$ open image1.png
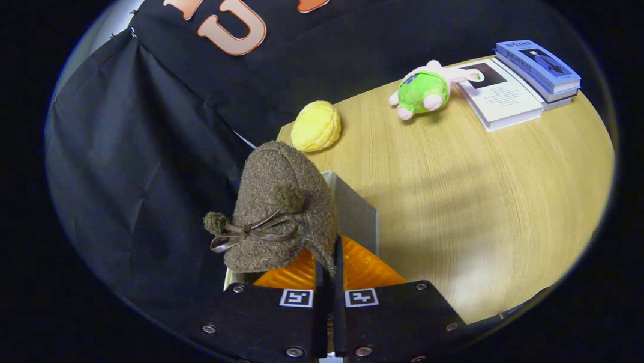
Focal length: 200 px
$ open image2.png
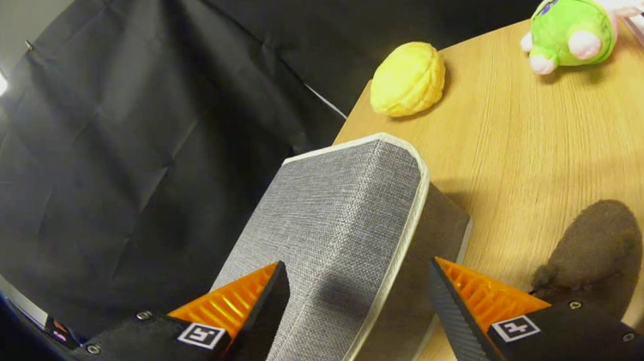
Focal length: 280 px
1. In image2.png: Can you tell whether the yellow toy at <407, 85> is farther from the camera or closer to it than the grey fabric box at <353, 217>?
farther
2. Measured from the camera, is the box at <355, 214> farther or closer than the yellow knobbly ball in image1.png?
closer
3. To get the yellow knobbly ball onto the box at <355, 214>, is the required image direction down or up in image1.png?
down
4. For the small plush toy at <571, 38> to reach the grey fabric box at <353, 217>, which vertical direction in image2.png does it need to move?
down
